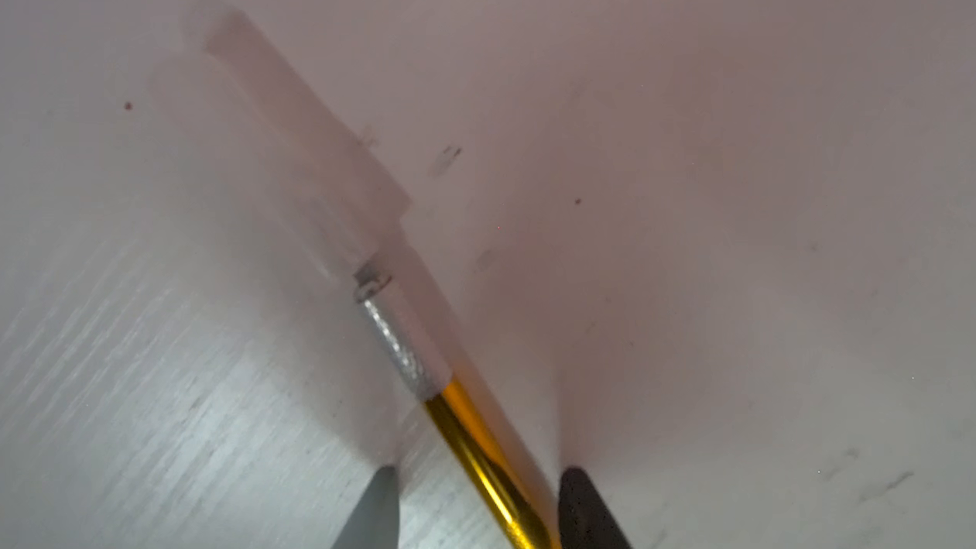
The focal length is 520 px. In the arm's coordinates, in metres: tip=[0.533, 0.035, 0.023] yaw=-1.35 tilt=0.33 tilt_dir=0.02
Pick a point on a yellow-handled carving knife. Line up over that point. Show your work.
Yellow-handled carving knife: pixel (460, 416)
Where the gripper would land: (476, 488)
Offset right in the image: about -0.003 m
Offset up in the image: about 0.013 m
Image right, in the arm's axes = (cos(yaw), sin(yaw)) = (cos(-1.35), sin(-1.35)) = (0.219, -0.976)
Image up, in the arm's axes = (-sin(yaw), cos(yaw)) = (0.976, 0.219)
Move = offset right * image right + offset up * image up = -0.003 * (0.219, -0.976) + 0.013 * (0.976, 0.219) = (0.012, 0.006) m
Target = tip + move = (0.533, 0.035) + (0.012, 0.006) = (0.545, 0.041) m
Distance to move = sqrt(0.012^2 + 0.006^2) = 0.013 m
Lined up before the move (within 0.02 m)? 0.013 < 0.02, so yes
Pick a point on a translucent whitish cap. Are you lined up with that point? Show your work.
Translucent whitish cap: pixel (303, 128)
Where the gripper would land: (476, 488)
Offset right in the image: about -0.029 m
Offset up in the image: about 0.063 m
Image right, in the arm's axes = (cos(yaw), sin(yaw)) = (cos(-1.35), sin(-1.35)) = (0.219, -0.976)
Image up, in the arm's axes = (-sin(yaw), cos(yaw)) = (0.976, 0.219)
Move = offset right * image right + offset up * image up = -0.029 * (0.219, -0.976) + 0.063 * (0.976, 0.219) = (0.055, 0.042) m
Target = tip + move = (0.533, 0.035) + (0.055, 0.042) = (0.588, 0.077) m
Distance to move = sqrt(0.055^2 + 0.042^2) = 0.069 m
Lined up (within 0.02 m)? 0.069 >= 0.02, so no
